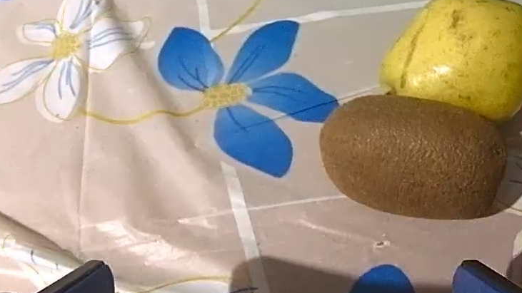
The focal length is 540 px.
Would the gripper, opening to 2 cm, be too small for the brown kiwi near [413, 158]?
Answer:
yes
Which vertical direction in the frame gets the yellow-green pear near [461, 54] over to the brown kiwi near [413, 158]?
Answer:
down
